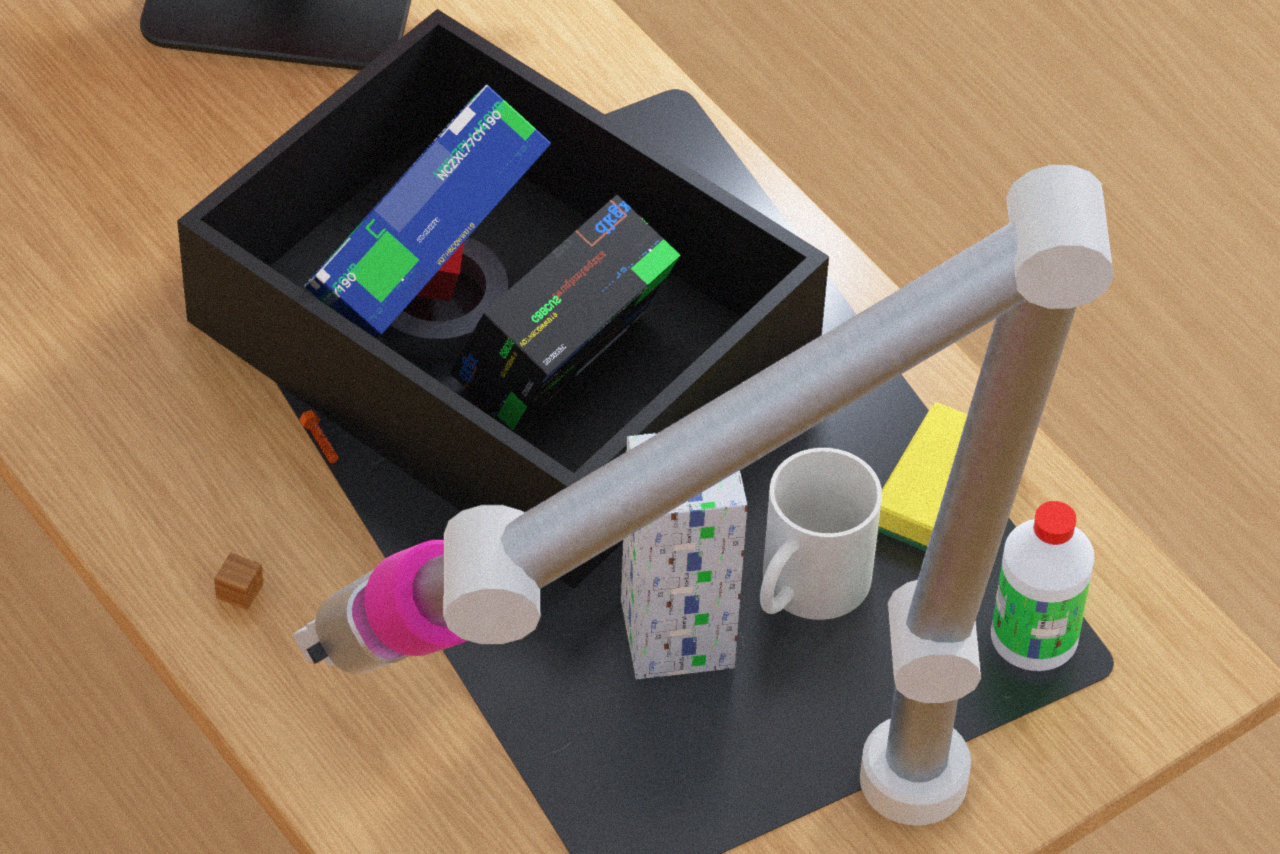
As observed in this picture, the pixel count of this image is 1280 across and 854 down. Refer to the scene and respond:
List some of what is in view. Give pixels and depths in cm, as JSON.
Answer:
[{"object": "box", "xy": [686, 583], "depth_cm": 281.2}]

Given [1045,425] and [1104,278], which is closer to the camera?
[1104,278]

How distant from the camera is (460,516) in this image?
2445 mm

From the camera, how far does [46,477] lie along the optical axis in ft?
9.850

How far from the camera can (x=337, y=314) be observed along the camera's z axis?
2.952 m

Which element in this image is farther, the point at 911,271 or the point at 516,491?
the point at 911,271

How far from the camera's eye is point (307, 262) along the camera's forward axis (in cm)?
313.7

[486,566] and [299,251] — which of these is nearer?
[486,566]

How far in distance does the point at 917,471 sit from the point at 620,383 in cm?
25.0

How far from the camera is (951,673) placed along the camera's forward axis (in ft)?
8.803

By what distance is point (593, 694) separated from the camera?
288.9 centimetres

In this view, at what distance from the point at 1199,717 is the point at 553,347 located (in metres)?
0.553

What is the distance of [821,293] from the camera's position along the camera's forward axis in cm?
302.8

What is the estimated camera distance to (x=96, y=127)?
3.228 m

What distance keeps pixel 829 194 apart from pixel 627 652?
1.481m

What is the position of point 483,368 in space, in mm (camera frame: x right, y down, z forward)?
(-120, -45, 3000)

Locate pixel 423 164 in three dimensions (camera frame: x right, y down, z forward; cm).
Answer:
(-16.5, -19.9, 298.5)

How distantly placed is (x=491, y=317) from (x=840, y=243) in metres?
0.358
